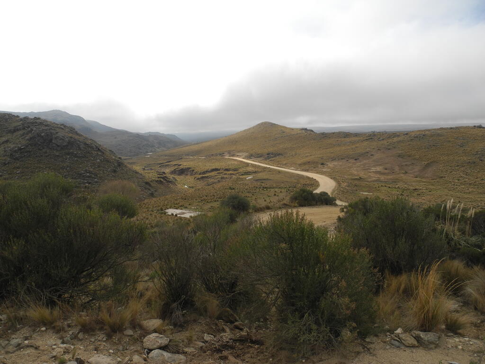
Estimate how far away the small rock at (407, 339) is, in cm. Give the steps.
Edges: (400, 333), (415, 346)
Real span ≈ 17.3 cm
Apparent span = √((415 - 400)² + (346 - 333)²) = 20 px
Focal length ≈ 390 px
Depth = focal length × real span / apparent span = 390 × 17.3 / 20 = 337.4 cm
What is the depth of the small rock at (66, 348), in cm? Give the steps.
Edges: (58, 347), (73, 349)
Real span ≈ 12.5 cm
Apparent span = √((73 - 58)² + (349 - 347)²) = 15 px
Depth = focal length × real span / apparent span = 390 × 12.5 / 15 = 325.0 cm
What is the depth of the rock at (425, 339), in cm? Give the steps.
Edges: (411, 334), (440, 337)
Real span ≈ 23.9 cm
Apparent span = √((440 - 411)² + (337 - 334)²) = 29 px
Depth = focal length × real span / apparent span = 390 × 23.9 / 29 = 321.4 cm
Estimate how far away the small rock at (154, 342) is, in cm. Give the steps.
Edges: (142, 344), (169, 338)
Real span ≈ 22.2 cm
Apparent span = √((169 - 142)² + (344 - 338)²) = 28 px
Depth = focal length × real span / apparent span = 390 × 22.2 / 28 = 309.2 cm
